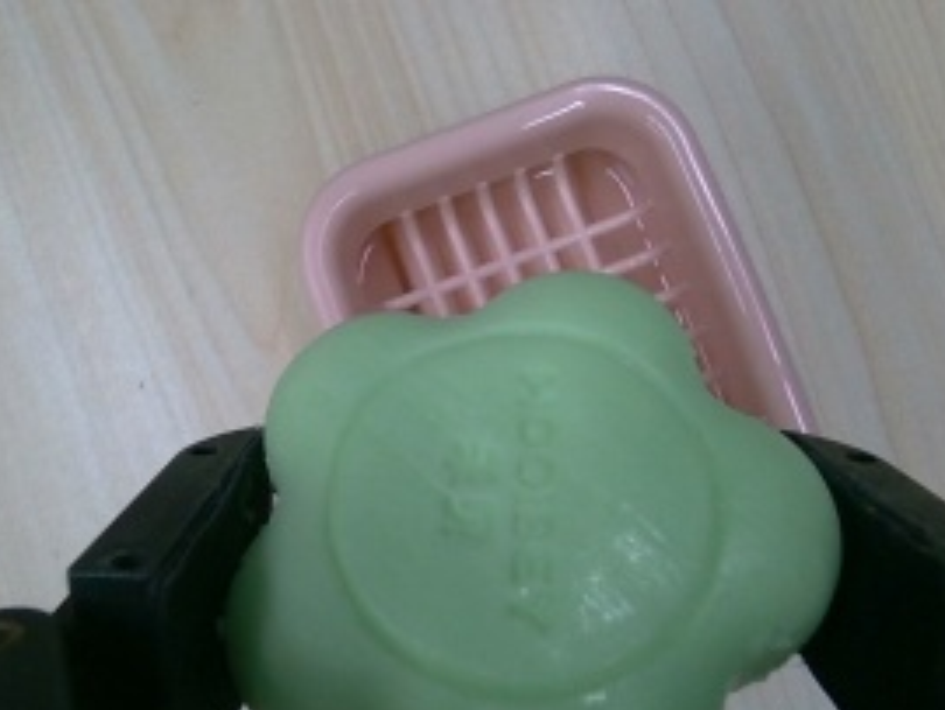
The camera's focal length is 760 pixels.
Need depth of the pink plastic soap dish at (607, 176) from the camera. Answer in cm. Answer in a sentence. From where the picture was taken, the pink plastic soap dish at (607, 176) is about 17.6 cm away.
